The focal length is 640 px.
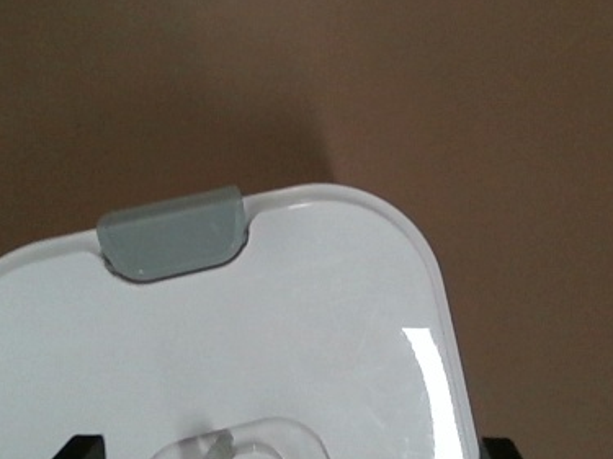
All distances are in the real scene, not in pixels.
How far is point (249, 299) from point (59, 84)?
0.753 feet

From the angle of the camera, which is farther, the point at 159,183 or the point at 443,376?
the point at 159,183

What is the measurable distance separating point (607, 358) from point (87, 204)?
0.397 m

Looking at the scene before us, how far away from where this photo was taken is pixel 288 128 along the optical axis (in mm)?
441

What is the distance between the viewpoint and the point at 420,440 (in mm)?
303

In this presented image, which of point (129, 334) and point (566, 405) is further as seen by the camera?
point (566, 405)

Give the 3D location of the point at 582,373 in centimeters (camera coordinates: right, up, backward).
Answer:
(21.1, -11.0, -47.3)

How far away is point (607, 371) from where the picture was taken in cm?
47.5

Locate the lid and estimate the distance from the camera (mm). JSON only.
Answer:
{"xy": [295, 306], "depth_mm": 293}

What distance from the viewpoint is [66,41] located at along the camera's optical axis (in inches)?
16.64

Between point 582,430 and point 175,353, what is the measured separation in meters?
0.344

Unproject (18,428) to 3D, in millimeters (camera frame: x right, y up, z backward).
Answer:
(-127, -88, -284)

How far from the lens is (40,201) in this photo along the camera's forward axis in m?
0.425

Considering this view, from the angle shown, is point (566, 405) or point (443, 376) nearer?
point (443, 376)

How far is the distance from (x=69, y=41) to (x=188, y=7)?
81 mm

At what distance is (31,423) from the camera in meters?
0.284

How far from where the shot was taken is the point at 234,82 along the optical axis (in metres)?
0.436

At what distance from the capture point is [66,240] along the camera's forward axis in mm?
283
